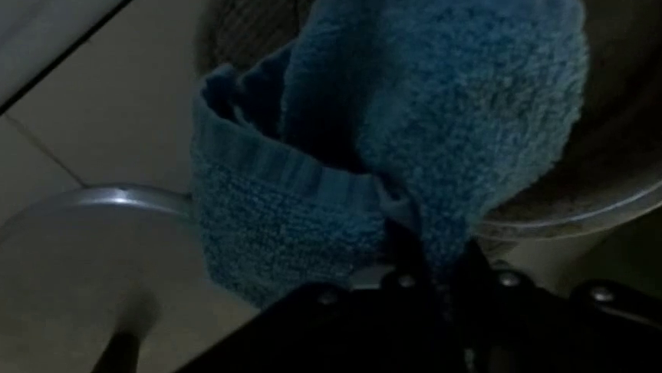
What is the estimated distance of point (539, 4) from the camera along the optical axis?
119mm

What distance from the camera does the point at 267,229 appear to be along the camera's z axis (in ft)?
0.505

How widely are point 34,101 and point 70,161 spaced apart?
3.1 cm

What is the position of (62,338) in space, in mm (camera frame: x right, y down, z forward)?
(-134, 76, 280)

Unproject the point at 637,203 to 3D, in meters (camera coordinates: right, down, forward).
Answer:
(0.117, 0.006, 0.215)

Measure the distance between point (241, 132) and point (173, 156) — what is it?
5.03 inches

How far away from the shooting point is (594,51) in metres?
0.242

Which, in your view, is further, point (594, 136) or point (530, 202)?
point (594, 136)

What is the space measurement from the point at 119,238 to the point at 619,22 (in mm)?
237

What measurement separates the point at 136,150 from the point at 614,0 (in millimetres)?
219

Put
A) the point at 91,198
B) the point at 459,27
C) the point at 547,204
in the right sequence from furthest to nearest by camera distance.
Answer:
the point at 91,198 > the point at 547,204 > the point at 459,27

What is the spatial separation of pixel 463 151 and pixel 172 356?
0.215m

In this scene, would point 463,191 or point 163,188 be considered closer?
point 463,191

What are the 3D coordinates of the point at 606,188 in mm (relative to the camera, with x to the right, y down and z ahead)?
(110, 1, 226)

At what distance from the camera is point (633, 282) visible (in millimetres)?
288

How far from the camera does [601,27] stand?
0.237 m

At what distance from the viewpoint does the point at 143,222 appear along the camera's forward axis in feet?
0.832

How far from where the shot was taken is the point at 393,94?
0.135 m

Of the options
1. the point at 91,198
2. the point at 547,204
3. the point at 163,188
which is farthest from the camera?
the point at 163,188

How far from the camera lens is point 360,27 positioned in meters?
0.136

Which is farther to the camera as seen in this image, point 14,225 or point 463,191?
point 14,225

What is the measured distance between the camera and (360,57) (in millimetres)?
139
